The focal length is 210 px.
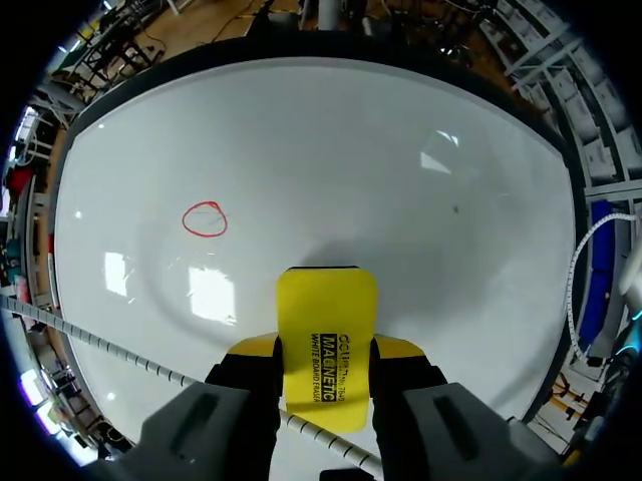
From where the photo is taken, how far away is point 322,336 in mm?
89

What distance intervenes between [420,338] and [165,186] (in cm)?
24.1

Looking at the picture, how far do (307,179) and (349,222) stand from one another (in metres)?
0.041

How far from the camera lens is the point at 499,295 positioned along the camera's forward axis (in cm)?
14.7

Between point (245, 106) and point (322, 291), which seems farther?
point (245, 106)

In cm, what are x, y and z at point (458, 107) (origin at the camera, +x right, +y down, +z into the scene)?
(12.9, -13.4, 14.2)

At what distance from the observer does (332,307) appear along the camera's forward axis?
9.0 centimetres

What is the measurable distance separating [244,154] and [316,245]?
8.4 cm

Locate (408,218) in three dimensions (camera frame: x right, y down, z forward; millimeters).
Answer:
(58, -19, 141)

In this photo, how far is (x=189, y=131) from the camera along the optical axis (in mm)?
133

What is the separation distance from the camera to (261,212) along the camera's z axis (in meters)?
0.137

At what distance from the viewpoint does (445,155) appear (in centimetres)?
14.2

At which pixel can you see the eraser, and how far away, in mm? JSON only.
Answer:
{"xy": [327, 327], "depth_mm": 89}

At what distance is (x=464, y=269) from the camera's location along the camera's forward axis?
144 millimetres

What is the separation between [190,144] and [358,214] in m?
0.148

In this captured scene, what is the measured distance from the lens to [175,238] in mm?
134

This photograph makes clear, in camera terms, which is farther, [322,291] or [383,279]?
[383,279]
